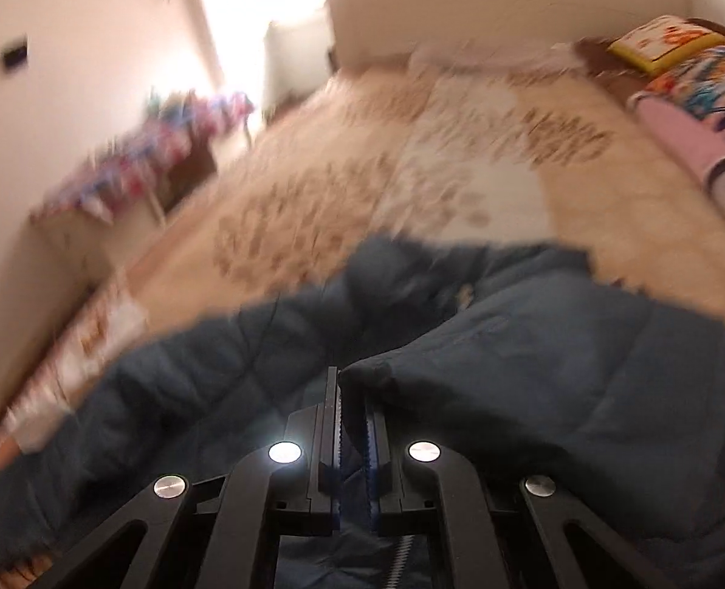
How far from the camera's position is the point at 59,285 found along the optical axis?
135.9cm

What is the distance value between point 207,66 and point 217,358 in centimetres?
268.0

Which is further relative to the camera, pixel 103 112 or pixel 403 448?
pixel 103 112

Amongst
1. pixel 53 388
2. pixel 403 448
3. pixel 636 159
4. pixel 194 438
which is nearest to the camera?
pixel 403 448

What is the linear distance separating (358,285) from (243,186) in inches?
19.86

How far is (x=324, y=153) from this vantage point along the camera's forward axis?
789mm

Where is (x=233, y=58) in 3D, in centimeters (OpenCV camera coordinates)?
(-101.5, -187.5, 242.9)

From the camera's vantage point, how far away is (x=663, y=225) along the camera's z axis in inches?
16.03

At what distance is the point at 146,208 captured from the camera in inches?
55.11

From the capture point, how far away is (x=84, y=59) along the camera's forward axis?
1.27 metres

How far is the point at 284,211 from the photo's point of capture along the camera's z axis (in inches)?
24.57

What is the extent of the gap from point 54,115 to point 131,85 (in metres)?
0.56

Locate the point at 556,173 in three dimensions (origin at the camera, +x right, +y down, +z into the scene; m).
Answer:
(0.325, -0.201, 0.547)

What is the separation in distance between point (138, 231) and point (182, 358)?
1.32 metres

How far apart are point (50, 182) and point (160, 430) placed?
5.693ft

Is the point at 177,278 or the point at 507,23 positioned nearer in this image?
the point at 177,278

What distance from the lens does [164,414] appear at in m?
0.30

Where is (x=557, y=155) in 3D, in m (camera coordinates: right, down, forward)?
(0.362, -0.255, 0.595)

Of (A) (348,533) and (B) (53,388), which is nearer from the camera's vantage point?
(A) (348,533)

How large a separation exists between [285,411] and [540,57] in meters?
1.48

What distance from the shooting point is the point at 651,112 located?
2.007 feet

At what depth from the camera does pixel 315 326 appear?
1.215 feet

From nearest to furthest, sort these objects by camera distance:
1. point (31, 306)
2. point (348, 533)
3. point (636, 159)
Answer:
point (348, 533) < point (636, 159) < point (31, 306)
